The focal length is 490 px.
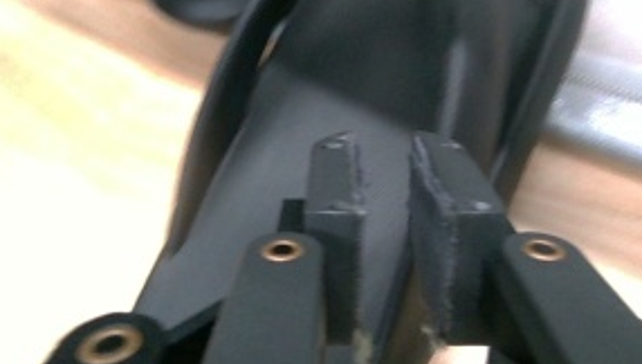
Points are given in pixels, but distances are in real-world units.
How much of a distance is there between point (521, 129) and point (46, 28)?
290 mm

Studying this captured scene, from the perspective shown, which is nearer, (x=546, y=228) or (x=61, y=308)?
(x=546, y=228)

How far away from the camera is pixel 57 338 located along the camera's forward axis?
0.642ft

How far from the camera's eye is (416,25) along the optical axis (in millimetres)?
164

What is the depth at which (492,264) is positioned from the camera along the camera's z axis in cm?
7.4

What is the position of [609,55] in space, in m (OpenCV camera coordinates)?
(0.118, -0.052, 0.190)

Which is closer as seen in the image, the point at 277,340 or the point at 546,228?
the point at 277,340

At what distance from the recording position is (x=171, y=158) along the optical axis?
22.5 cm

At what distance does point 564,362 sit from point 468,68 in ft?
0.254

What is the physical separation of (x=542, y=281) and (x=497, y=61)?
0.069 m

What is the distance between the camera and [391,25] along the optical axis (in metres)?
0.169

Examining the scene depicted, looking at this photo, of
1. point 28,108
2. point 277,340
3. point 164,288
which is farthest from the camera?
point 28,108

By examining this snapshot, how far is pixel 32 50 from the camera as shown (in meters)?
0.291

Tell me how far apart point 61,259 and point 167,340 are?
0.581 ft

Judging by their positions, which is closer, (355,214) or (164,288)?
(355,214)

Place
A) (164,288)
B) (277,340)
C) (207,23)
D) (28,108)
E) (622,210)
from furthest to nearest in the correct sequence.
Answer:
(28,108) → (207,23) → (164,288) → (622,210) → (277,340)

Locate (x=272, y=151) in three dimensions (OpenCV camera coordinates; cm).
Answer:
(-1.8, -1.2, 18.4)

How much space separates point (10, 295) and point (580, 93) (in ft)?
0.805

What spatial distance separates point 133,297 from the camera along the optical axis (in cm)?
19.6

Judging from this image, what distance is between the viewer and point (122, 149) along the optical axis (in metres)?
0.236

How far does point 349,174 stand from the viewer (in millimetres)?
83

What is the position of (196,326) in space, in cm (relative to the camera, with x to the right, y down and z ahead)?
(-1.6, 1.9, 6.7)
